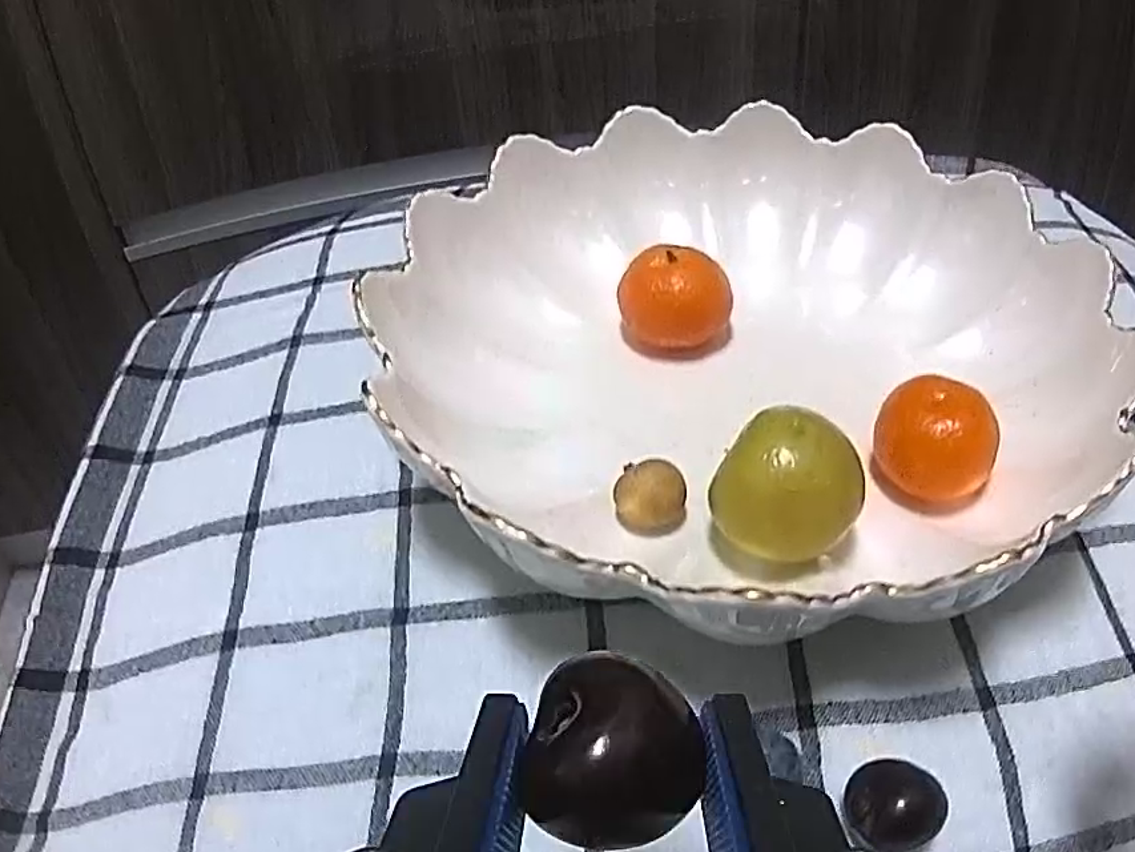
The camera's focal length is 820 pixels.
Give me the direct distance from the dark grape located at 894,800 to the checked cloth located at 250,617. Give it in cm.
21.0 cm
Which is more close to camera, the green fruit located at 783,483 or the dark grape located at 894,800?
the dark grape
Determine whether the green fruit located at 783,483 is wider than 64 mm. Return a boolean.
false
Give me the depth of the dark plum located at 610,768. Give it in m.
0.107 m
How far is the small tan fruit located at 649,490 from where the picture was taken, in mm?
261 mm
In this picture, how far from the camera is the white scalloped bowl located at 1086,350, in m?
0.267 m
